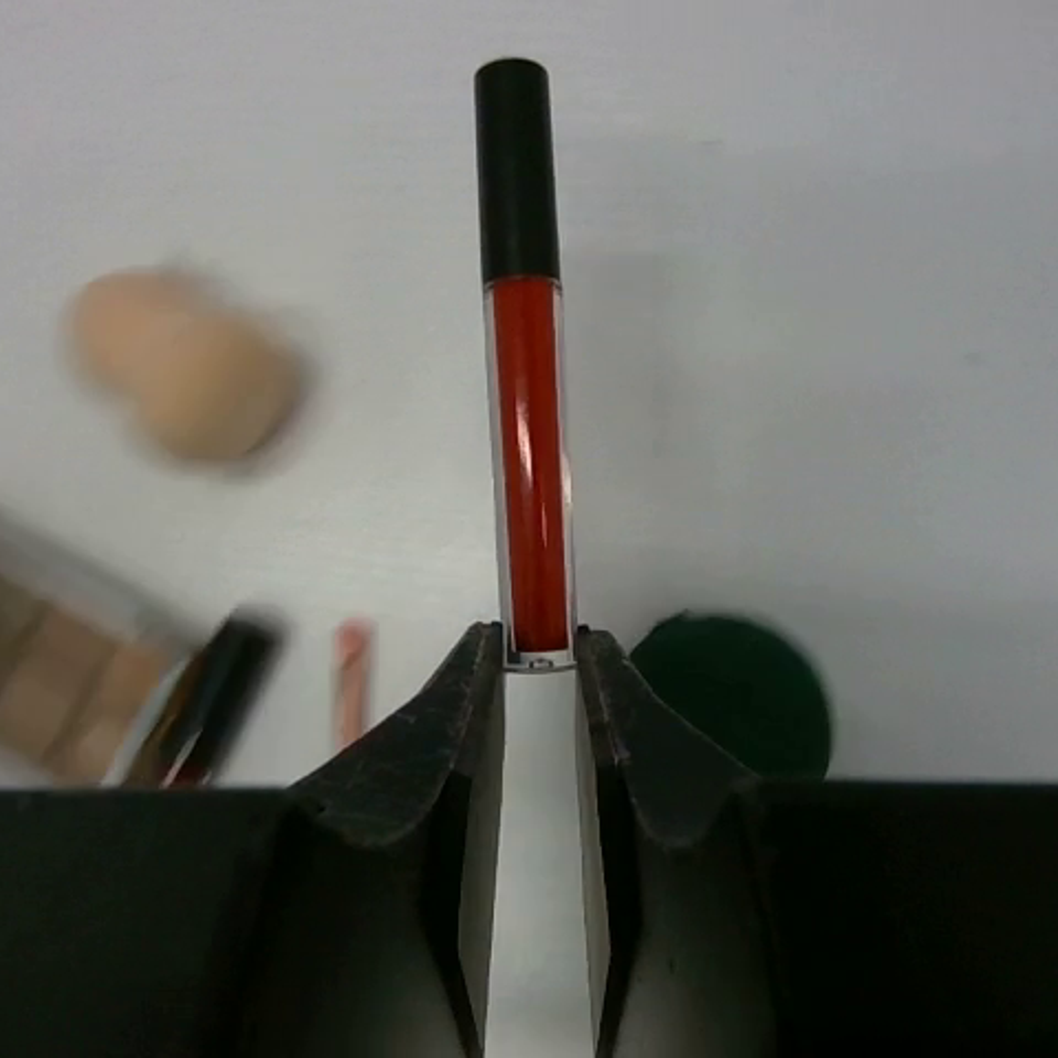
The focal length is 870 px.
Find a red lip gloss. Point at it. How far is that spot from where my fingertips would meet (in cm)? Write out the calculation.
Where the fingertips would meet: pixel (539, 647), depth ≈ 14.9 cm
Red lip gloss: pixel (514, 175), depth ≈ 14.6 cm
Forward = object depth − fingertip depth = 14.6 − 14.9 = -0.3 cm
Right of the fingertips ≈ -0.4 cm
Down from the fingertips ≈ -8.0 cm
Distance = √(forward² + right² + down²) = √((-0.3)² + (-0.4)² + (-8.0)²) = 8.0 cm
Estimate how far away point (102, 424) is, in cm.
22.6
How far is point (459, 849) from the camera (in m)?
0.075
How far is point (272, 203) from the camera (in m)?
0.229
